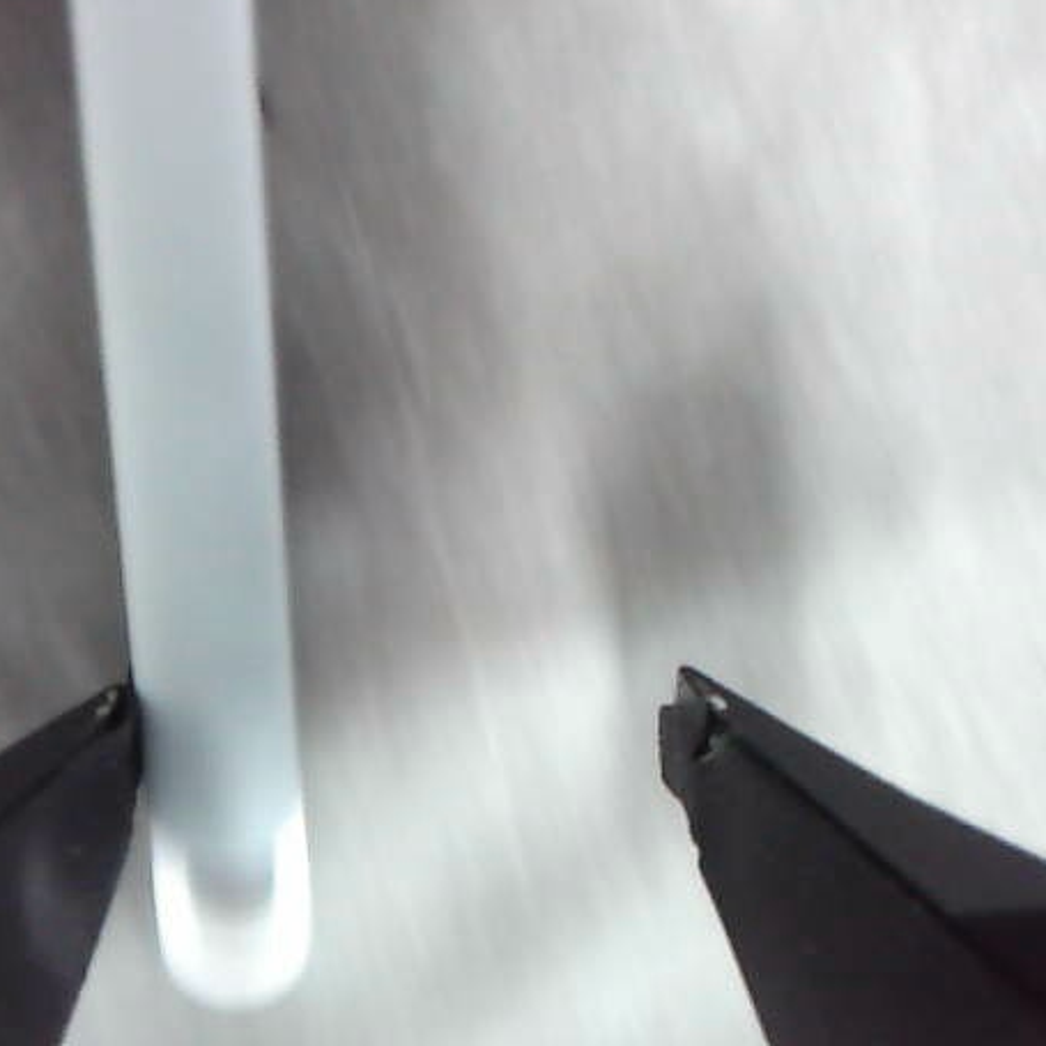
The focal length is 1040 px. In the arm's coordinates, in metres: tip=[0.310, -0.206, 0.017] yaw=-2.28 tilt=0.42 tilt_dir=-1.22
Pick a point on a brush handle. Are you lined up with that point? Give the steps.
Brush handle: at (191, 472)
Going straight down, the gripper lands at: (397, 695)
Error right in the picture ≈ -0.028 m
Error up in the picture ≈ 0.029 m
Picture right, in the arm's axes = (cos(yaw), sin(yaw)) = (cos(-2.28), sin(-2.28)) = (-0.651, -0.759)
Picture up, in the arm's axes = (-sin(yaw), cos(yaw)) = (0.759, -0.651)
Move = error right · picture right + error up · picture up = -0.028 · (-0.651, -0.759) + 0.029 · (0.759, -0.651) = (0.040, 0.002) m
Goal = tip + move = (0.310, -0.206) + (0.040, 0.002) = (0.350, -0.204) m
Distance to move = √(0.040² + 0.002²) = 0.040 m
Lined up (within 0.02 m)? 0.040 ≥ 0.02, so no
